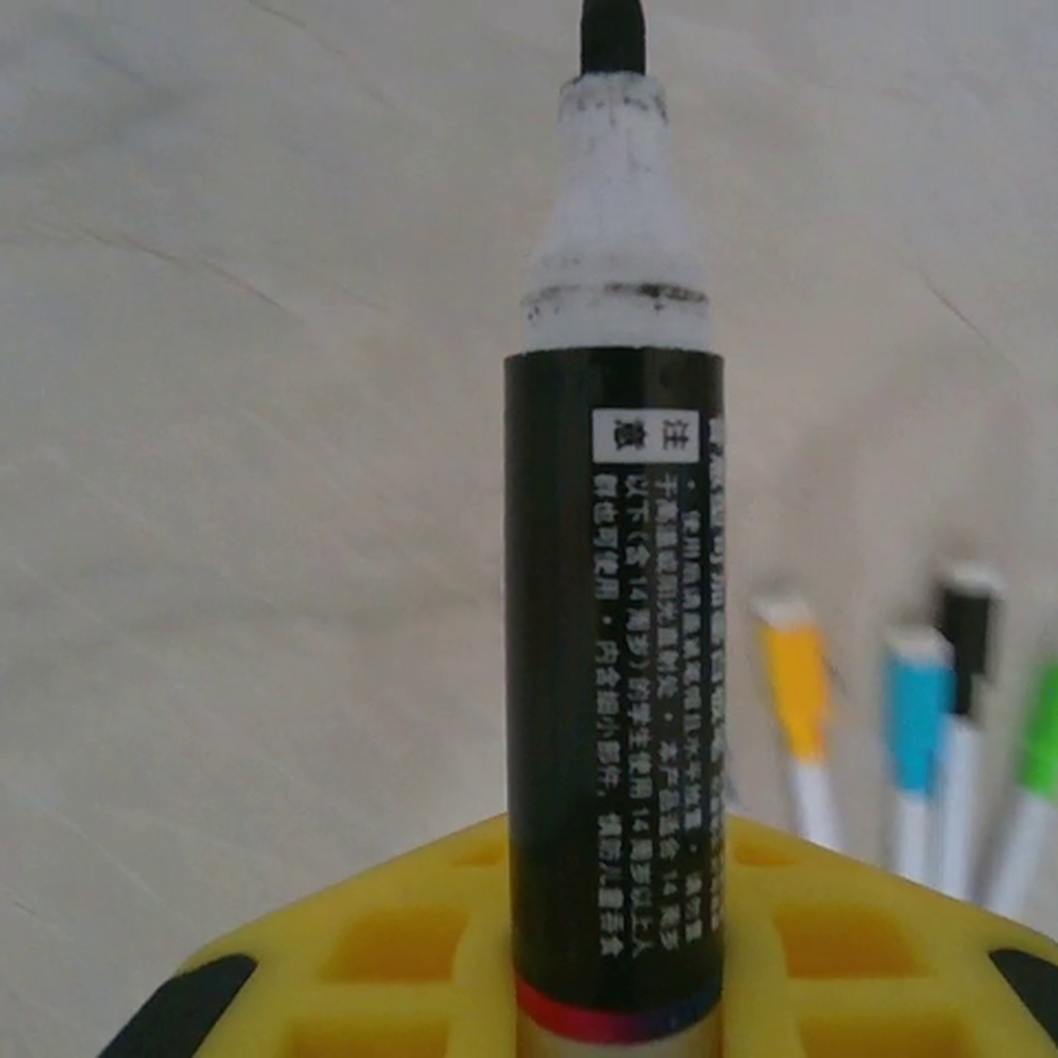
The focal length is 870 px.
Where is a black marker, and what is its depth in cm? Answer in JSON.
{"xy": [616, 585], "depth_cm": 5.8}
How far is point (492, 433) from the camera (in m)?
0.20
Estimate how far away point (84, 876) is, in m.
0.19
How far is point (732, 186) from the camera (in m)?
0.21
